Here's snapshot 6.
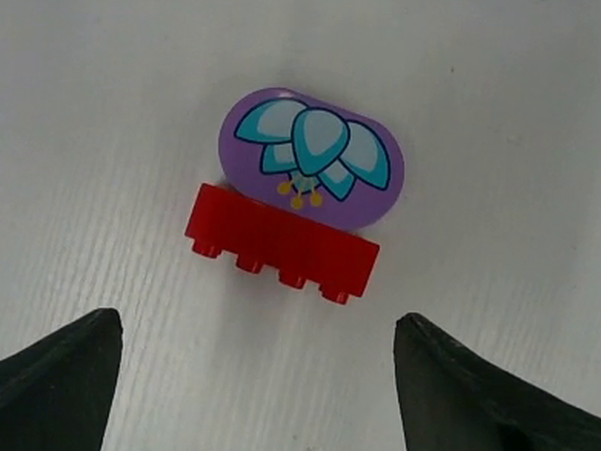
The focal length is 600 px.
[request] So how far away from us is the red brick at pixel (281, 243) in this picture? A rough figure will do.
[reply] The depth of the red brick at pixel (281, 243) is 0.20 m.
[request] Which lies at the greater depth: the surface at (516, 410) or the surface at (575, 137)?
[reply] Out of the surface at (516, 410) and the surface at (575, 137), the one further from the camera is the surface at (575, 137).
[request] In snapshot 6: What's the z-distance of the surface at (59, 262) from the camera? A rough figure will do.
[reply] The z-distance from the camera to the surface at (59, 262) is 0.23 m.
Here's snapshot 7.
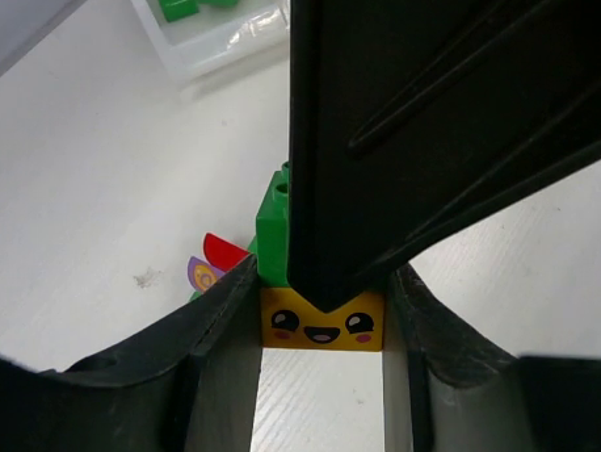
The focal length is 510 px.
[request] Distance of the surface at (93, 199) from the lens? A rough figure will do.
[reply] Measured from the camera, the surface at (93, 199) is 0.42 m away.
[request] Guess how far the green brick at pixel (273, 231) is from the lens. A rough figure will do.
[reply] The z-distance from the camera to the green brick at pixel (273, 231) is 0.12 m.
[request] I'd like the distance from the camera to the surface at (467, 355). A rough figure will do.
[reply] In camera coordinates, the surface at (467, 355) has a depth of 0.08 m.
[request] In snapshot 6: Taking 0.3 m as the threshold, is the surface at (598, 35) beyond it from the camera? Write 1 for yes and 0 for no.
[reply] 0
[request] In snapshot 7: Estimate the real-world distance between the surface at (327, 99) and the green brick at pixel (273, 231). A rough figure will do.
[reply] The direct distance between the surface at (327, 99) and the green brick at pixel (273, 231) works out to 0.04 m.
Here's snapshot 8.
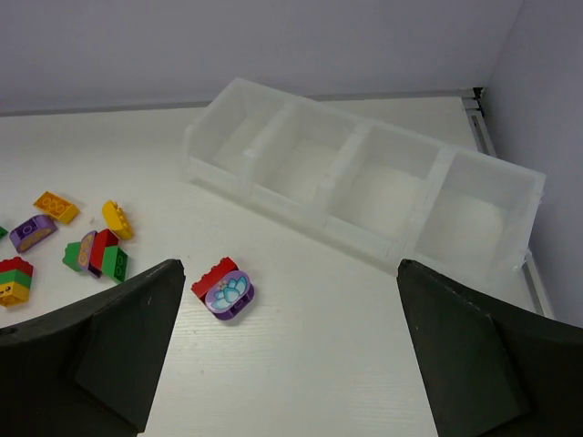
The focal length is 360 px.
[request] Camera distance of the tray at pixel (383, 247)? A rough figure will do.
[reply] The tray at pixel (383, 247) has a depth from the camera of 0.45 m.
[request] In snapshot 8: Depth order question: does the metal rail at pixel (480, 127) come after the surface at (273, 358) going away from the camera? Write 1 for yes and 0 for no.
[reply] 1
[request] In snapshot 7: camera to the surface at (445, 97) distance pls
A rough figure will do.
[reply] Seen from the camera, the surface at (445, 97) lies at a depth of 0.08 m.
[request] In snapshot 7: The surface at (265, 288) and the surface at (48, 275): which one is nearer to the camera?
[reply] In the comparison between the surface at (265, 288) and the surface at (48, 275), the closer to the camera is the surface at (265, 288).
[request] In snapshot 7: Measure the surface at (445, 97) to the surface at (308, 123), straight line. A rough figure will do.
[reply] A straight line from the surface at (445, 97) to the surface at (308, 123) would be 0.02 m long.
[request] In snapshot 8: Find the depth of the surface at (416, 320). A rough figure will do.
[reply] The range from the camera to the surface at (416, 320) is 0.13 m.
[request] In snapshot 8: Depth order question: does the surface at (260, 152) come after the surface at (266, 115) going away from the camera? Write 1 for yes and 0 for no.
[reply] 0
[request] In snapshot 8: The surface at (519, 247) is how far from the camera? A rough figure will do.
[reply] Relative to the camera, the surface at (519, 247) sits at a depth of 0.40 m.
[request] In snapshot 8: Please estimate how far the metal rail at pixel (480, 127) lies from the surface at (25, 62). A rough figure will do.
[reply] Taking depth into account, the metal rail at pixel (480, 127) and the surface at (25, 62) are 0.83 m apart.
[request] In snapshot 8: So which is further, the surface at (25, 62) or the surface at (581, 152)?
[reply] Depth comparison of the surface at (25, 62) and the surface at (581, 152): the farther is the surface at (25, 62).
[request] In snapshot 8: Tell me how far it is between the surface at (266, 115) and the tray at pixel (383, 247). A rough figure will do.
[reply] The tray at pixel (383, 247) lies at a distance from the surface at (266, 115) of about 0.31 m.
